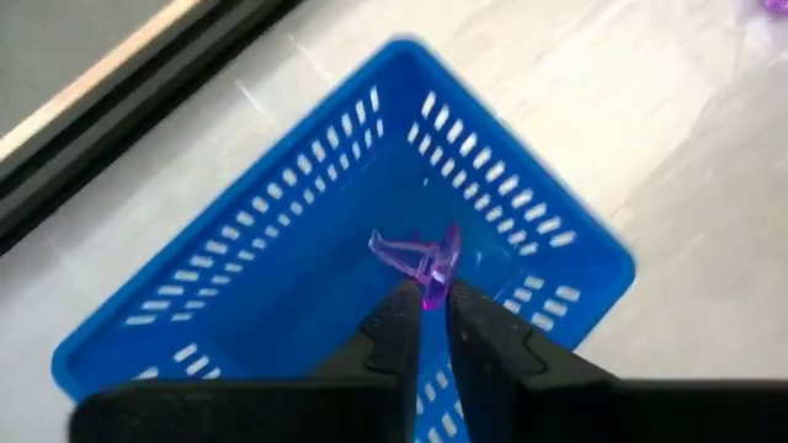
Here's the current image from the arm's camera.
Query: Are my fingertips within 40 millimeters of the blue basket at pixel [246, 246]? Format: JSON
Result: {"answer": false}
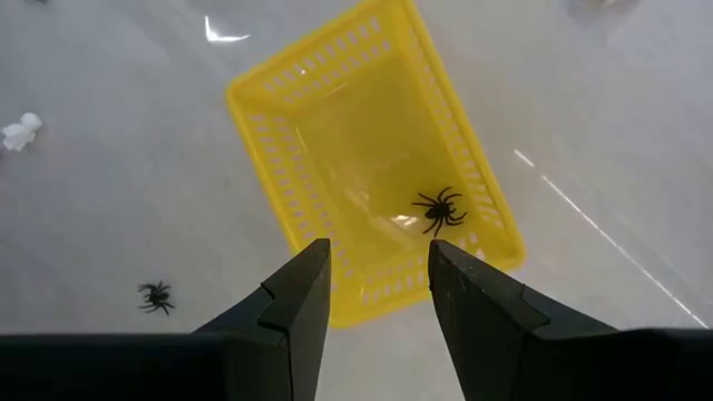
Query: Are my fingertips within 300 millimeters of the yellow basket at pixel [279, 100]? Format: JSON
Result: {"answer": true}
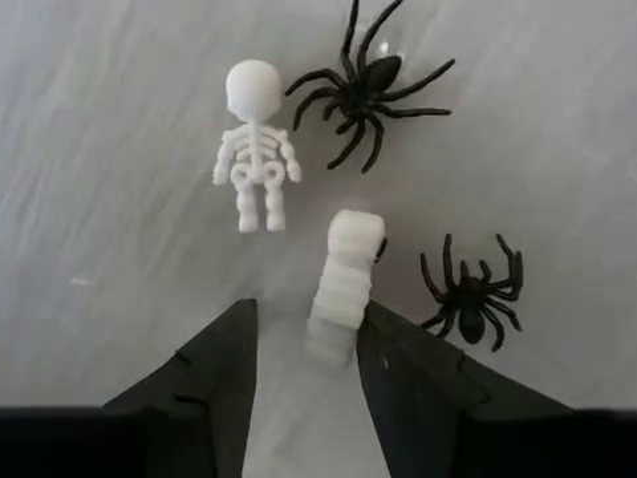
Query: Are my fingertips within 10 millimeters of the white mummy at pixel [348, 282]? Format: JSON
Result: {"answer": false}
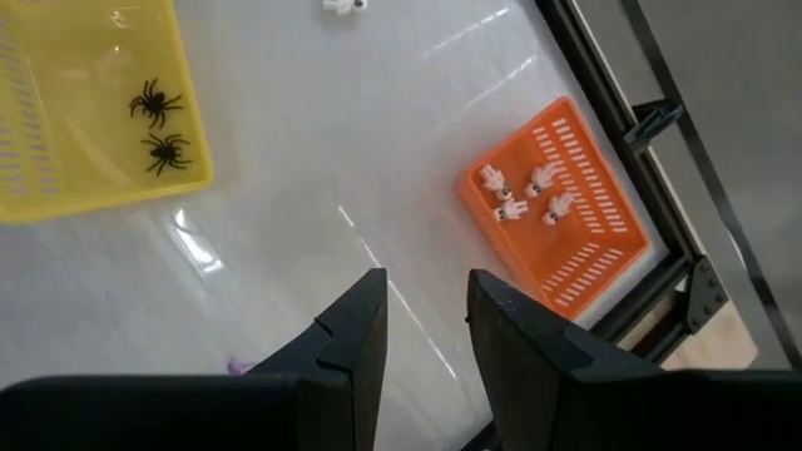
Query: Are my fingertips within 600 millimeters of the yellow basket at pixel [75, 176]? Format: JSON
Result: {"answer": true}
